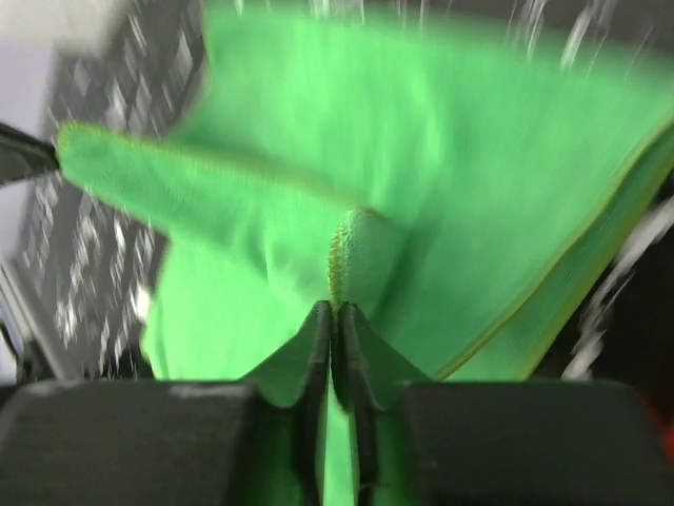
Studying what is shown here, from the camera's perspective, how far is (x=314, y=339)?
10.6 cm

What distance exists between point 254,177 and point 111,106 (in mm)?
299

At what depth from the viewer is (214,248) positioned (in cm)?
29.7

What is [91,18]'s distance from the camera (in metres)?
0.435

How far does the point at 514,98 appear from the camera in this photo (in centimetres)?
18.9

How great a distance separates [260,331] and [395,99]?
169 mm

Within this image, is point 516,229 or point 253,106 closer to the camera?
point 516,229

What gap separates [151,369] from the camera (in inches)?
14.71

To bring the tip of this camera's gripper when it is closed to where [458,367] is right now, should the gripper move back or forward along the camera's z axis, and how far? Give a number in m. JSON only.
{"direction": "forward", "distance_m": 0.043}

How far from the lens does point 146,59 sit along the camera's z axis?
414 mm

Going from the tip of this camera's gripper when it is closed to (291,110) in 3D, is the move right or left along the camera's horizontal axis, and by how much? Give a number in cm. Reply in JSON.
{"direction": "left", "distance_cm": 3.1}

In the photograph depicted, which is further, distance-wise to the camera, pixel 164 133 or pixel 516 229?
pixel 164 133

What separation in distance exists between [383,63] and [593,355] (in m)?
0.179

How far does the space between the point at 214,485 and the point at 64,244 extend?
599 mm

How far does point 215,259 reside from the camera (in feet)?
1.030

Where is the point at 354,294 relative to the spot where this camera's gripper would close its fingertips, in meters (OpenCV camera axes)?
(0.007, -0.003, 0.028)

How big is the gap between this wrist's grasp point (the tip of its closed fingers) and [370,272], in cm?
4.3

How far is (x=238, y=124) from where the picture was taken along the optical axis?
0.984ft

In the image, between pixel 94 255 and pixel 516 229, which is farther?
pixel 94 255

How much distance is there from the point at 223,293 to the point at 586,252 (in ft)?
0.772

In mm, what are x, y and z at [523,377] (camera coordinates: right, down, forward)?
(80, 52, 178)

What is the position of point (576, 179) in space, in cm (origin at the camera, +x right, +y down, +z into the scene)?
(9.9, -3.3, 17.1)

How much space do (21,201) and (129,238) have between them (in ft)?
1.244

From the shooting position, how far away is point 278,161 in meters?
0.272

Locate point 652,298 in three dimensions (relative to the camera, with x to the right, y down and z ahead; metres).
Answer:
(0.117, 0.016, 0.153)

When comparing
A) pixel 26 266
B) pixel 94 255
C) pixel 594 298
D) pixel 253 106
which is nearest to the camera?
pixel 594 298

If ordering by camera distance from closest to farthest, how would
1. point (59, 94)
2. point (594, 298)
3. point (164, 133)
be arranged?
point (594, 298)
point (164, 133)
point (59, 94)
